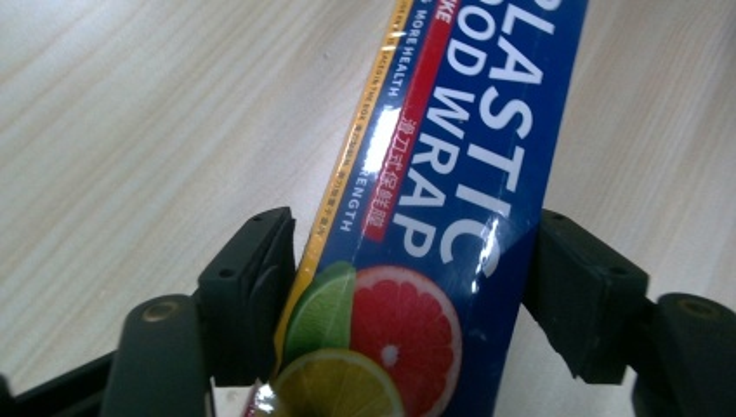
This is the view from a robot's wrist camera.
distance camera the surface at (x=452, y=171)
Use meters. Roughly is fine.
0.08 m.
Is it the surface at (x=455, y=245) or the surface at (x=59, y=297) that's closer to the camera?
The surface at (x=455, y=245).
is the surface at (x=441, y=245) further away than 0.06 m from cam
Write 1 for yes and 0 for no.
1
